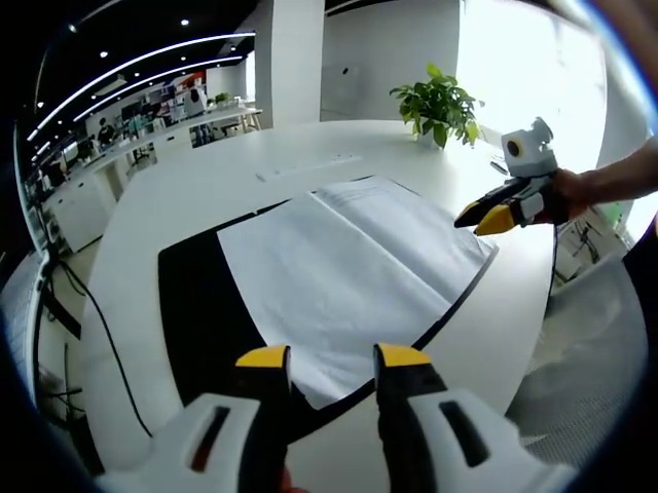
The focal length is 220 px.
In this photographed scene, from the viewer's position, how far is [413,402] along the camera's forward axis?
54 mm

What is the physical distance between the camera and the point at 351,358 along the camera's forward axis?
7.11 inches

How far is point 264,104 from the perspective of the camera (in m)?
2.32

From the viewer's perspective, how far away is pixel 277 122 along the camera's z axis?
243.0cm

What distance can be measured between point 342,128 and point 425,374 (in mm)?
1044

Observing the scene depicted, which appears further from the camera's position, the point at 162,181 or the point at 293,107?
the point at 293,107

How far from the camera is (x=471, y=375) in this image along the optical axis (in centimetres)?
15.9

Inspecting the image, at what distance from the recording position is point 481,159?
0.79 m

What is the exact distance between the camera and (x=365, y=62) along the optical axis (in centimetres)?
222.0

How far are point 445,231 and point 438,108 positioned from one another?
24.88 inches

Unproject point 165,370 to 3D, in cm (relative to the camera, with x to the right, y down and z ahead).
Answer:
(-17.4, 12.9, 14.8)

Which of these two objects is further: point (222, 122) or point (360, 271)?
point (222, 122)

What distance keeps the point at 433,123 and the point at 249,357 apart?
0.89 metres

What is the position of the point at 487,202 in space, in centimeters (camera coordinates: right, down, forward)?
(20.3, -5.7, 22.5)

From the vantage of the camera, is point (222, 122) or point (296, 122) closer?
point (296, 122)

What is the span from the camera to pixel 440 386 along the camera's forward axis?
6.2 cm

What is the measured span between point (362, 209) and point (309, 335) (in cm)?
22.2
